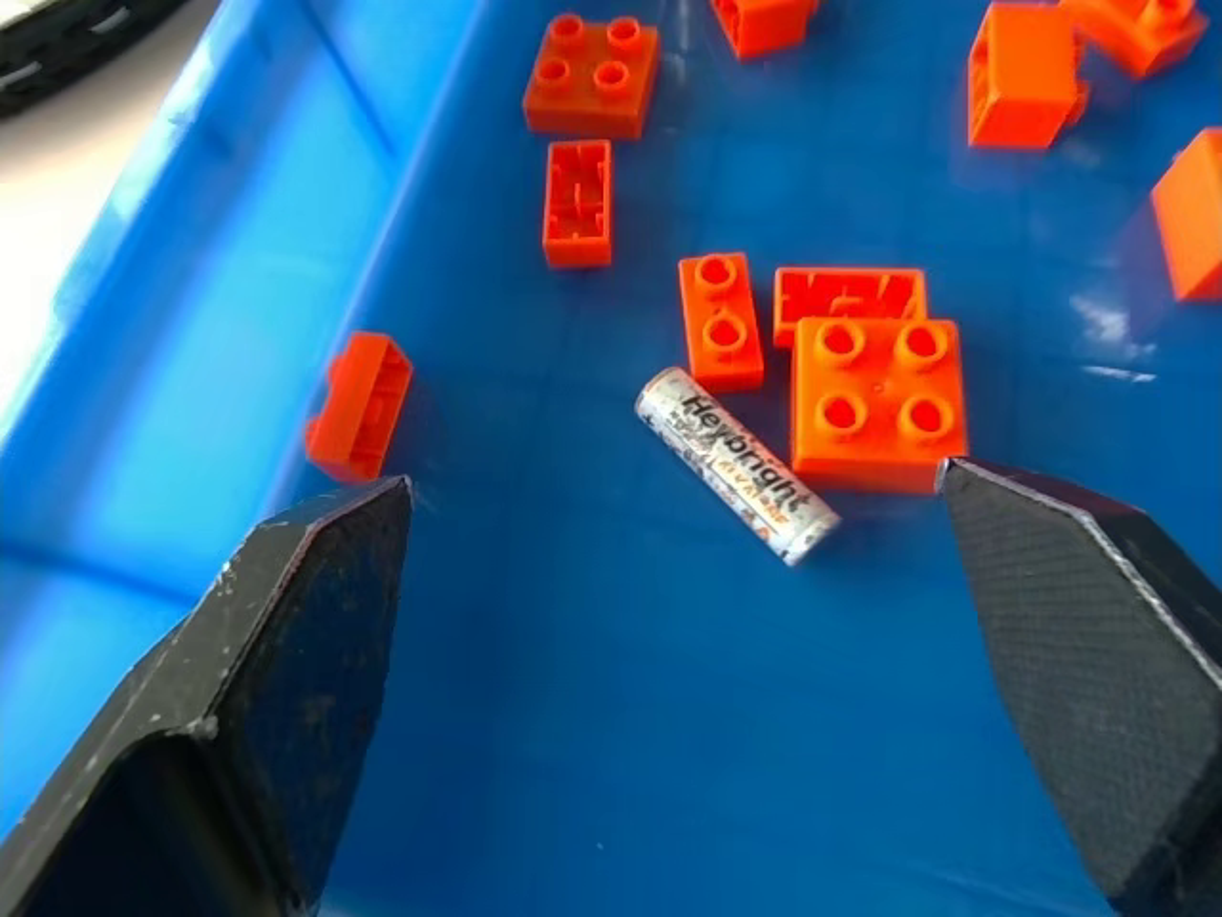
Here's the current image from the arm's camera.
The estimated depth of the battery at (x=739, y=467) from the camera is 0.15 m.
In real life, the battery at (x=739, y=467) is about 0.05 m long.
